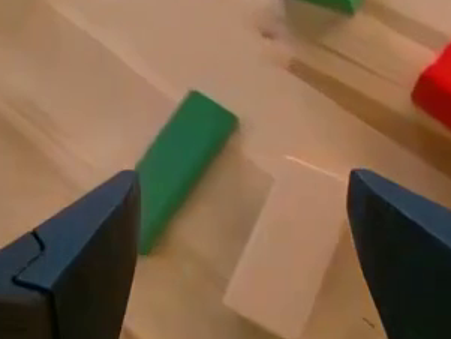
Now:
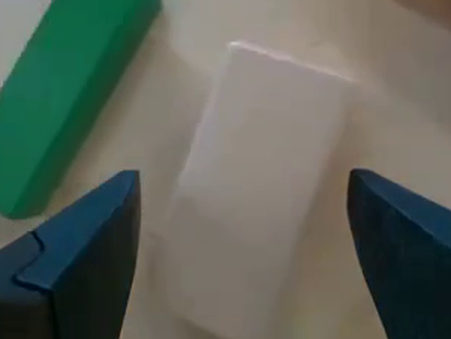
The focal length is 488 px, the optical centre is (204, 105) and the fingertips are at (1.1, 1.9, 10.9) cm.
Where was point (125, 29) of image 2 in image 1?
[216, 139]
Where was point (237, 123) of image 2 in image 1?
[289, 206]
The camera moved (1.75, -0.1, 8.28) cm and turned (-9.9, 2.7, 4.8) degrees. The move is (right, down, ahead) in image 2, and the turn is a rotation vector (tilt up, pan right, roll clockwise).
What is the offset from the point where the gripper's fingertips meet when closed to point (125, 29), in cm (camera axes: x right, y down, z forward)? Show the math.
In image 1: (216, 139)
Lens distortion: small
With the camera's turn undone = (216, 139) rotated by (9.9, -2.7, -4.8) degrees = (192, 54)
Shift in x = 192 - 125 = 67 px
Pixels from centre = 192 - 204 = -12 px
Depth = (focal length * move right - pixels from centre * move ahead) / shift = (488 * 1.75 - (-12) * 8.28) / 67 = (854 - (-99.36)) / 67 = 953.36 / 67 = 14.2 cm
Right of the camera = (x - centre x) * depth / focal length = (125 - 204) * 14.2 / 488 = -2.3 cm
Down from the camera = (y - centre y) * depth / focal length = (29 - 105) * 14.2 / 488 = -2.2 cm
Offset = (right, down, depth) - fingertips = (-2.3, -2.2, 14.2) - (1.1, 1.9, 10.9) = (-3.4, -4.1, 3.3) cm
Would closing now pinch that exact spot? no
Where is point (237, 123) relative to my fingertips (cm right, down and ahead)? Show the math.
In image 1: (289, 206)
Lens distortion: small
With the camera's turn undone = (289, 206) rotated by (9.9, -2.7, -4.8) degrees = (269, 114)
Shift in x = 269 - 237 = 32 px
Pixels from centre = 269 - 204 = 65 px
Depth = (focal length * move right - pixels from centre * move ahead) / shift = (488 * 1.75 - 65 * 8.28) / 32 = (854 - 538.2) / 32 = 315.8 / 32 = 9.9 cm
Right of the camera = (x - centre x) * depth / focal length = (237 - 204) * 9.9 / 488 = 0.7 cm
Down from the camera = (y - centre y) * depth / focal length = (123 - 105) * 9.9 / 488 = 0.4 cm
Offset = (right, down, depth) - fingertips = (0.7, 0.4, 9.9) - (1.1, 1.9, 10.9) = (-0.4, -1.5, -1.0) cm
Would closing now pinch that exact spot? maybe
